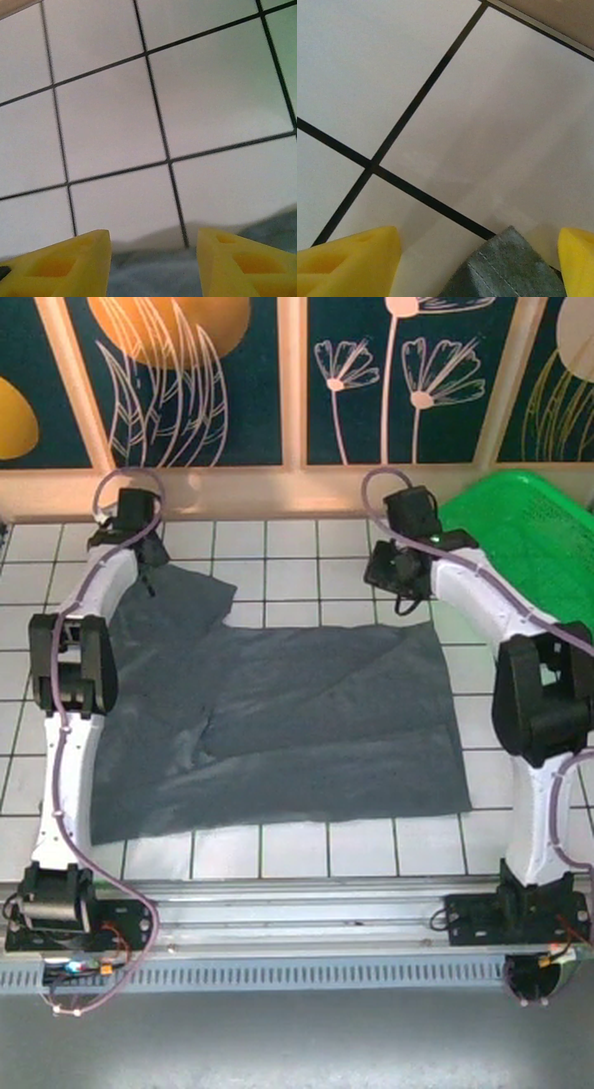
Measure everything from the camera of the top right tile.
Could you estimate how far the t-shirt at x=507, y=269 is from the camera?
About 0.093 meters.
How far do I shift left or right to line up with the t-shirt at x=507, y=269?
Right 0.011 meters.
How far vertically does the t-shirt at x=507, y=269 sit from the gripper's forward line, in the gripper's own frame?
Down 0.010 meters.
